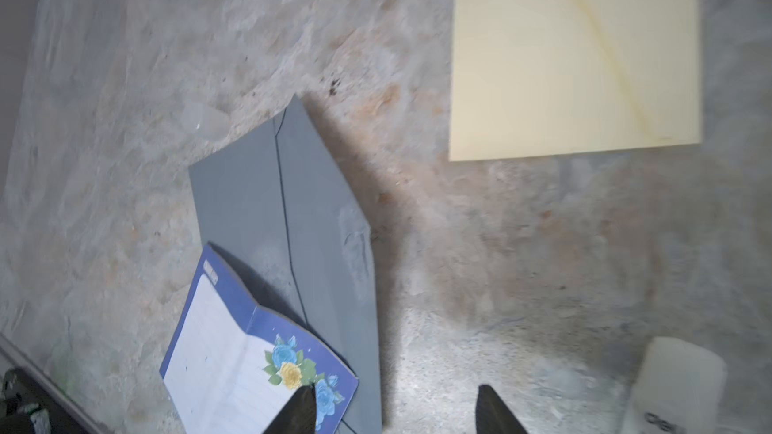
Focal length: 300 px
Operator: What lateral correction lines the TCP up with the pale yellow paper rectangle in meters? A rough figure will do. Use signs: + is right.
Robot: +0.10
Operator: What lateral correction lines the TCP up with the grey envelope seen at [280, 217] in meters? A rough figure will do. Count right as positive.
Robot: -0.08
Operator: What lateral correction lines the TCP up with the white glue stick in meters? A rough figure will do. Use signs: + is right.
Robot: +0.12
Operator: image from the wrist: is it up or down to get on the pale yellow paper rectangle
Robot: up
Operator: How far in front of the end effector tip, along its axis, is the grey envelope in meters? A rough figure will do.
Robot: 0.14
